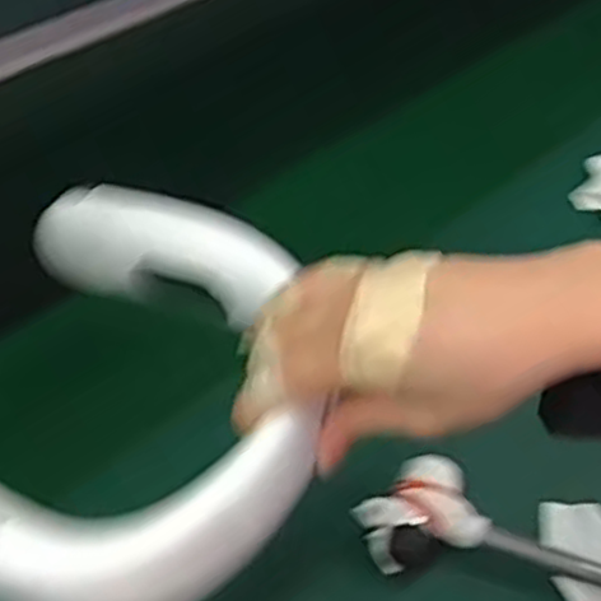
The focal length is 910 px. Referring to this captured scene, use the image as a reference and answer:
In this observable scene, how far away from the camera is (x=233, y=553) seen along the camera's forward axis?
1.106ft

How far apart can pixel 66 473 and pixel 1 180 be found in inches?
9.52

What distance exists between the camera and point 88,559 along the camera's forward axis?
1.065 feet

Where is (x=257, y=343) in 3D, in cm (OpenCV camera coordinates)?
(-1.7, 1.7, 36.8)

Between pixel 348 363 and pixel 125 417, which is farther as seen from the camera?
pixel 125 417

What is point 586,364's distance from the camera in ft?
1.078

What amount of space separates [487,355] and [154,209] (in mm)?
192

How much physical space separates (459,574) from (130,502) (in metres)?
0.376

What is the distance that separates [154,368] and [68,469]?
0.361ft

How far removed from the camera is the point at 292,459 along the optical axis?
0.344 m

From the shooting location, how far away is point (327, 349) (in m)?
0.348

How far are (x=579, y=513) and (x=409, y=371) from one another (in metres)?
0.199

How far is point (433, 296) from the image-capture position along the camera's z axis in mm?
335

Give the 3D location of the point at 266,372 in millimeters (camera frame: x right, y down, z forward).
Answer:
(-13, 28, 356)

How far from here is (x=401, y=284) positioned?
34.6cm

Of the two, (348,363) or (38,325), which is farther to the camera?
(38,325)

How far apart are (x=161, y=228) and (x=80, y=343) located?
34.3cm

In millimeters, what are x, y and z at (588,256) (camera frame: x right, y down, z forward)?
(105, -16, 331)

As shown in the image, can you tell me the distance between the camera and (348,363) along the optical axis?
1.110 ft

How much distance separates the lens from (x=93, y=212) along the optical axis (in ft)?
1.505

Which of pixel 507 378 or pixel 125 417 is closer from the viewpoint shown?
pixel 507 378
